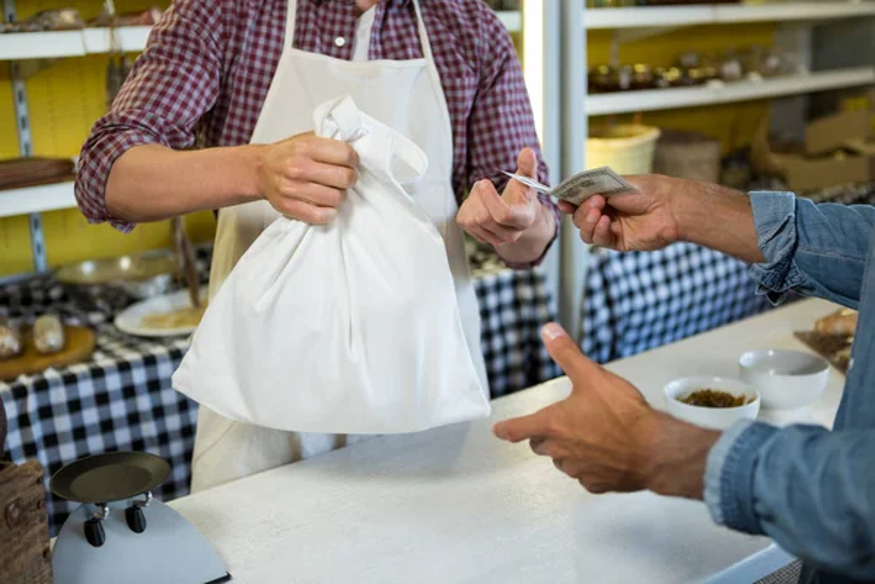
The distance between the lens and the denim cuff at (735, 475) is 4.3 feet.
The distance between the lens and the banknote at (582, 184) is 5.6 feet.
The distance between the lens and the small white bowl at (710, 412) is 5.8 feet.
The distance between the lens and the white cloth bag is 5.5 feet.
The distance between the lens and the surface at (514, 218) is 5.8 feet.
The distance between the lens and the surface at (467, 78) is 6.3 feet.
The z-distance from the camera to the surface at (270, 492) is 5.7 feet.
